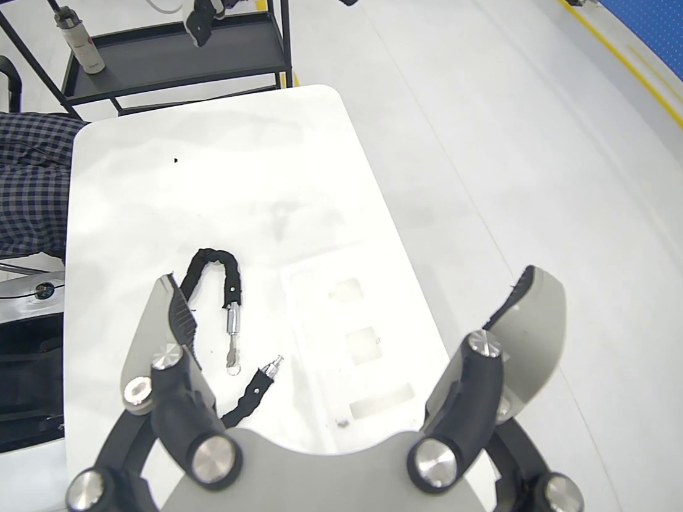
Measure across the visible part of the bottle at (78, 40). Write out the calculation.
True size ≈ 20.4 cm
Edge pixels: (60, 7), (97, 73)
Size in the image = √((97 - 60)² + (73 - 7)²) = 76 px
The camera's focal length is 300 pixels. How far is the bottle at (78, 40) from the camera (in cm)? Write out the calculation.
Distance = focal length · true size / size in the image = 300 · 20.4 / 76 = 80.5 cm
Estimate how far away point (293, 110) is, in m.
0.661
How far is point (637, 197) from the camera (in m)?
1.427
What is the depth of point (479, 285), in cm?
117.9
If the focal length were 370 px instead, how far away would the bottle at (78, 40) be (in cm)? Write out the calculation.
Distance = focal length · true size / size in the image = 370 · 20.4 / 76 = 99.3 cm
